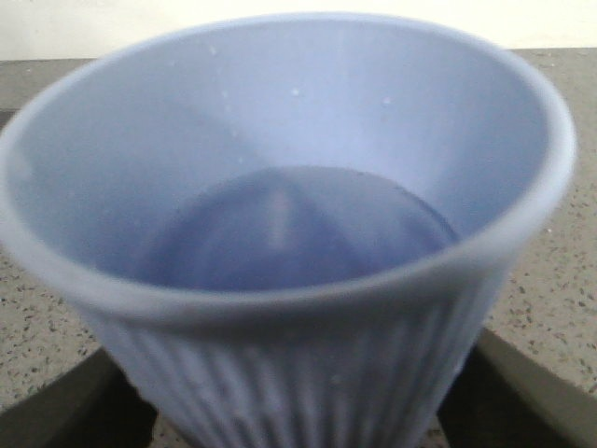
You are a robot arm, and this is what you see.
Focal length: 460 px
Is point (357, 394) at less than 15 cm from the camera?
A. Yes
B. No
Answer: A.
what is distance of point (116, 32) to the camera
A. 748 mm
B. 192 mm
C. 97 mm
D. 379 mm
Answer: D.
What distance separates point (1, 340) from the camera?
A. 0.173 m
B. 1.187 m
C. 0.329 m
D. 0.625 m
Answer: A.
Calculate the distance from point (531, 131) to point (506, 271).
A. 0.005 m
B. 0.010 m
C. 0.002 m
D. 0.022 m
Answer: D.
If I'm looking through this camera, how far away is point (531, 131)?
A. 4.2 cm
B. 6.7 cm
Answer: B.
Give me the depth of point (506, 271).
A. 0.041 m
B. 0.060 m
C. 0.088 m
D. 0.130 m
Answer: B.
